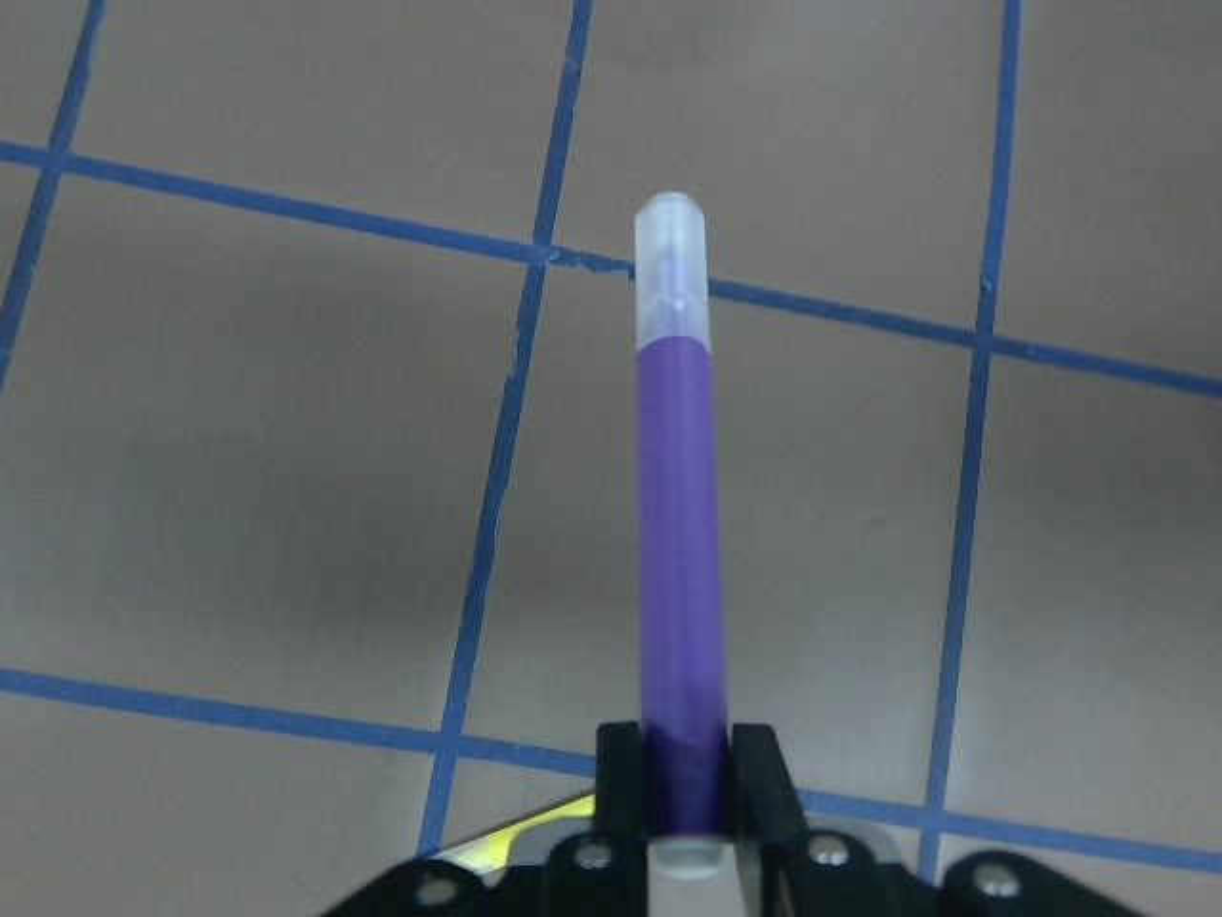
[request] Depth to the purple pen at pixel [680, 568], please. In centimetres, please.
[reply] Around 16.2 centimetres
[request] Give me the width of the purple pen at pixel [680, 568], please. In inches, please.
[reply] Around 0.6 inches
